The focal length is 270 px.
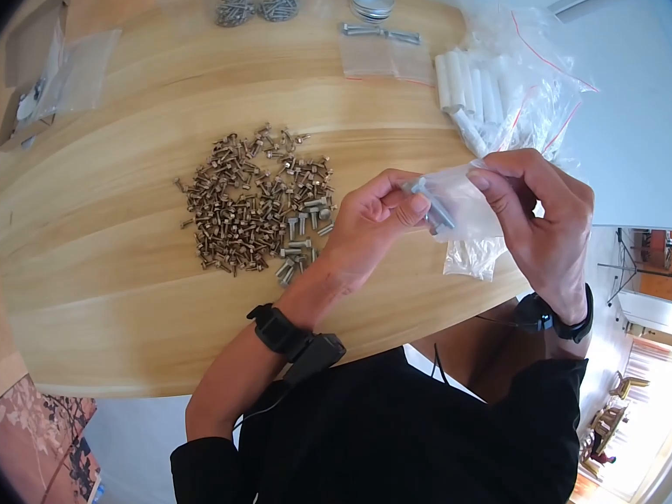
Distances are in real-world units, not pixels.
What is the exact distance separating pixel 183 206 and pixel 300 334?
192 millimetres

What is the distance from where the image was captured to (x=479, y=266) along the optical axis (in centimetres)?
36.0

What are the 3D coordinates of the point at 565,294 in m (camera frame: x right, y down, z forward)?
(0.171, 0.033, 0.143)

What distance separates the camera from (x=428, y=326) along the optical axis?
14.41 inches

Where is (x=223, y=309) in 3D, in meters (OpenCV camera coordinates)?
(-0.133, 0.068, 0.290)

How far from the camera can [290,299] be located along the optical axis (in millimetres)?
254

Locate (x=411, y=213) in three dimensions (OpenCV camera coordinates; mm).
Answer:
(67, -34, 228)

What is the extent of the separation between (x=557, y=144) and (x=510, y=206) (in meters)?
0.342

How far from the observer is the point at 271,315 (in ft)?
0.827

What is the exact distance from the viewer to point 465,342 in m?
0.749

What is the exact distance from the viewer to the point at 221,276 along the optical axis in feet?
0.939

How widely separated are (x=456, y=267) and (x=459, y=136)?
19.7 cm

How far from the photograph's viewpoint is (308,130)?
0.974 feet

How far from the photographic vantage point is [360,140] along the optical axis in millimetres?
317

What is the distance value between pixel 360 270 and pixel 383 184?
3.28 inches

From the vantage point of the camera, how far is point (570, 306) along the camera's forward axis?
0.151 meters
